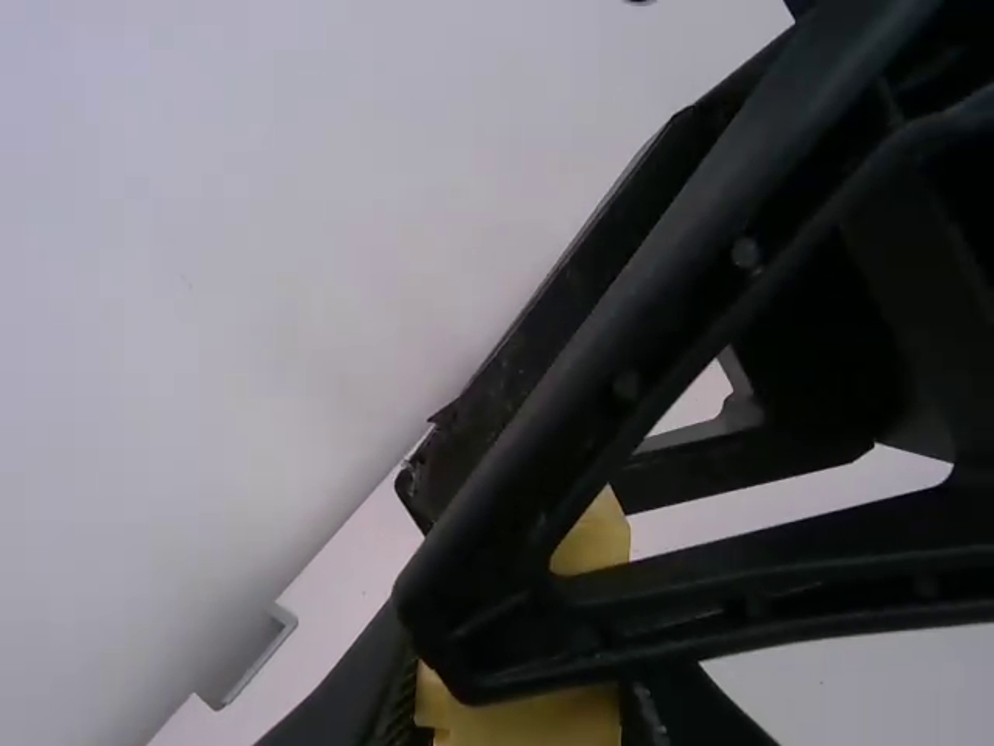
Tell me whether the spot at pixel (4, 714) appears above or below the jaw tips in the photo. below
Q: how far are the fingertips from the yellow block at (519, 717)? 0.019m
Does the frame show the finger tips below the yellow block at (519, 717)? no
